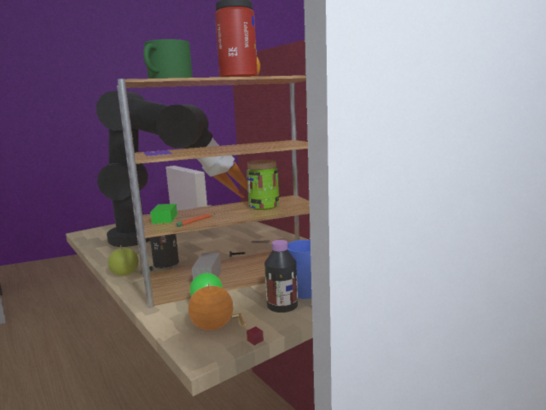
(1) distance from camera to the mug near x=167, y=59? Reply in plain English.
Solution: That's 78.5 cm.
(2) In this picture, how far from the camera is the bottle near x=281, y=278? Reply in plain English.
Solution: Its depth is about 76.7 cm.
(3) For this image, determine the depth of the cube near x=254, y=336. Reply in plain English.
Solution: It's roughly 67.6 cm from the lens.
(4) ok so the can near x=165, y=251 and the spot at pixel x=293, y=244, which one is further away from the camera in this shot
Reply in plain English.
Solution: The can near x=165, y=251 is further.
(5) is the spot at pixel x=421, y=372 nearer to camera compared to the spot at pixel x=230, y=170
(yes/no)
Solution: Yes
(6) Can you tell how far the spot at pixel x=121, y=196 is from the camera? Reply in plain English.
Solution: I'd say 118.7 cm.
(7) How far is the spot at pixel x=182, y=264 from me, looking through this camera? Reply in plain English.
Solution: Depth: 105.5 cm.
